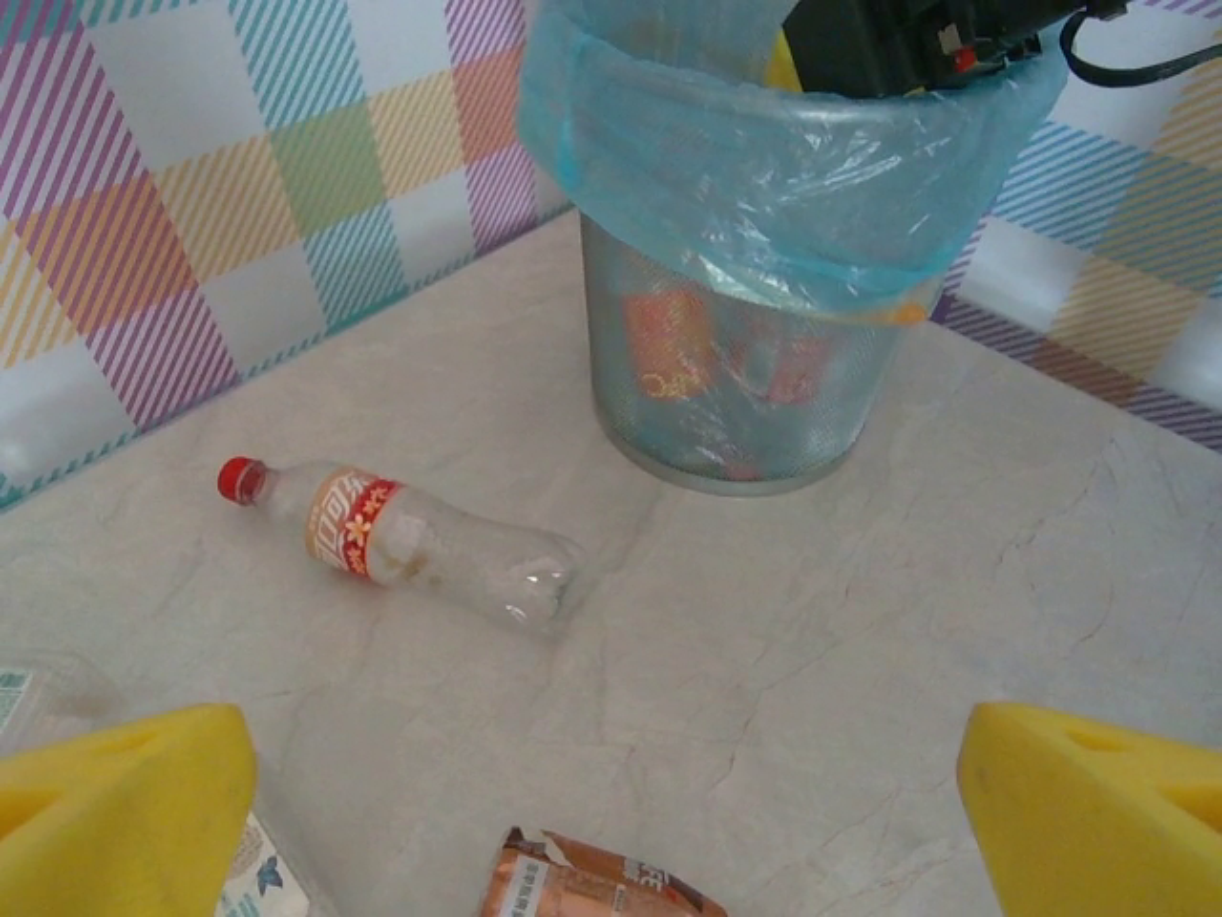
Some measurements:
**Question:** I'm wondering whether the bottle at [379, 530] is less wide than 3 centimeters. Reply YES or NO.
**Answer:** NO.

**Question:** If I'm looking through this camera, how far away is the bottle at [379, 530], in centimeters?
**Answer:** The depth is 43.7 centimeters.

